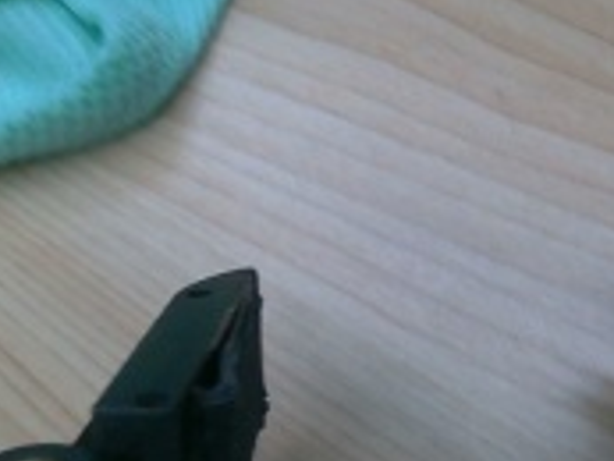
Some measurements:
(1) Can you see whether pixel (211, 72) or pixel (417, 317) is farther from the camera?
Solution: Pixel (211, 72).
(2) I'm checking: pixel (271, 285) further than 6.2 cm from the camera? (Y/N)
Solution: Y.
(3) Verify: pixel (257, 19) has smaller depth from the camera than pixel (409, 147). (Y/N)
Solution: N.
